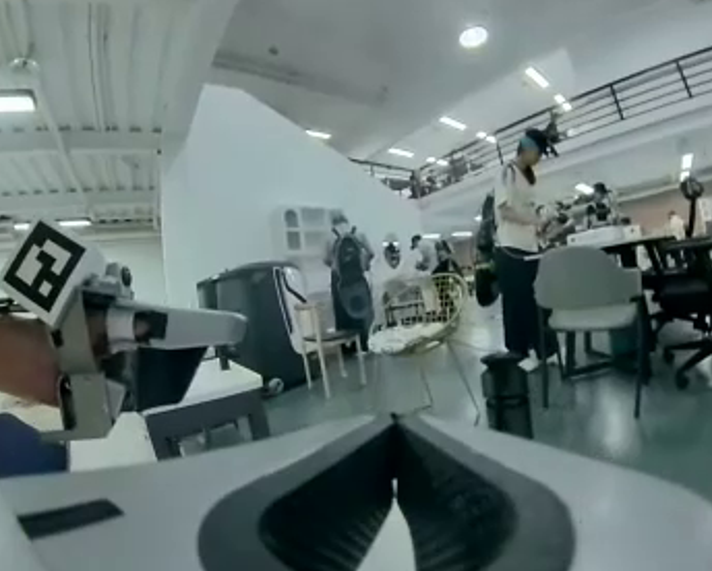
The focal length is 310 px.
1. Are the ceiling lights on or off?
On
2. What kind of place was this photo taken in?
It was taken in a large indoor workspace with white walls and a railed upper level.
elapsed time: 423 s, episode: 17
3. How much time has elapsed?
The elapsed time is 423 seconds.
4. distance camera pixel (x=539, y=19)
roughly 3.97m
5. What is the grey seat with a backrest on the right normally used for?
Sitting on
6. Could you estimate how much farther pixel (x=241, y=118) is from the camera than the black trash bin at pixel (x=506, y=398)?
roughly 3.35m
